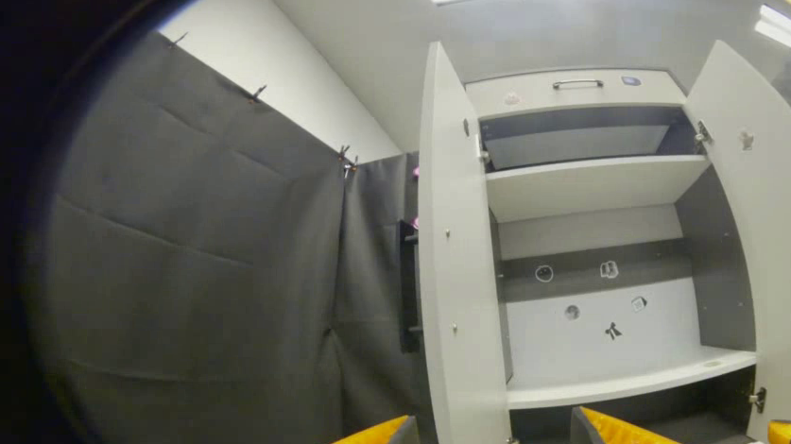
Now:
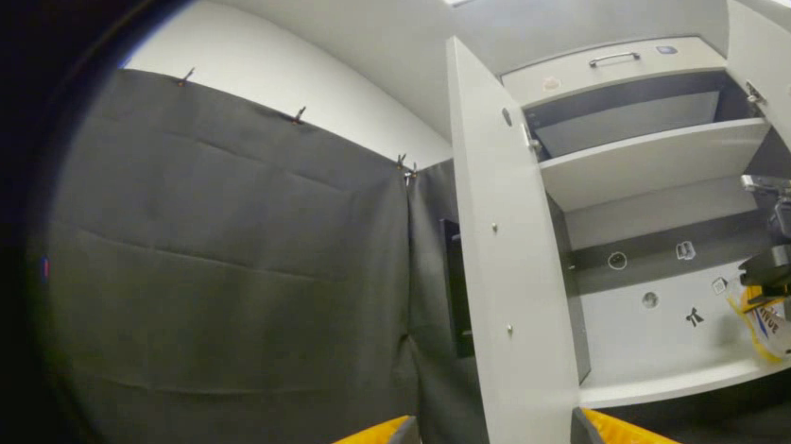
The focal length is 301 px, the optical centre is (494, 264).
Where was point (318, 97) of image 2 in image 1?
[278, 77]
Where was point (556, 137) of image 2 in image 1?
[503, 151]
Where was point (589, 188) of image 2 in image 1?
[527, 203]
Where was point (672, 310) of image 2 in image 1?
[592, 323]
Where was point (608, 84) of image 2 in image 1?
[566, 107]
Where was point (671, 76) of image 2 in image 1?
[628, 106]
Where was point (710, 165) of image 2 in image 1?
[644, 194]
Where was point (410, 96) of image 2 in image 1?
[366, 88]
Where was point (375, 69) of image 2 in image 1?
[341, 55]
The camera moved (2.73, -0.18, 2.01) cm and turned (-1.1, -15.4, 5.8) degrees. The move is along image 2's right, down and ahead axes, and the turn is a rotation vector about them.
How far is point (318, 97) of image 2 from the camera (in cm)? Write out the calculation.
In image 1: (278, 77)
Lens distortion: too large to triangulate
Depth ~ 125.3 cm
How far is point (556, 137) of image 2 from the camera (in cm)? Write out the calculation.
In image 1: (503, 151)
Lens distortion: too large to triangulate
Depth ~ 70.5 cm
